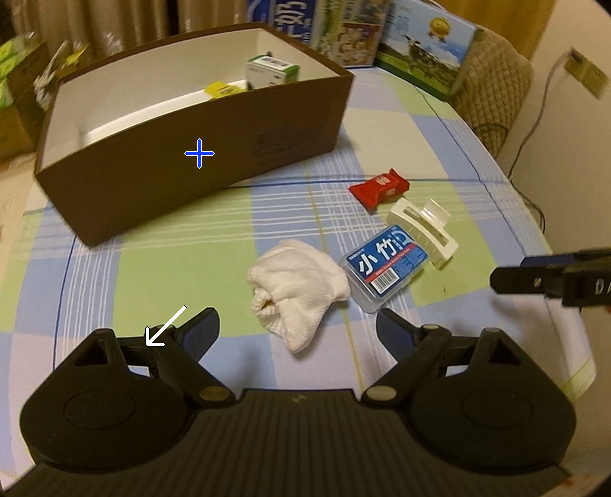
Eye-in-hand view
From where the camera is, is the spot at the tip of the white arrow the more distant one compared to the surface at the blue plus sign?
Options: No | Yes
No
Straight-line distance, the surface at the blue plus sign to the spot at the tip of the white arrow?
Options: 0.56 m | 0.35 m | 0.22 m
0.22 m
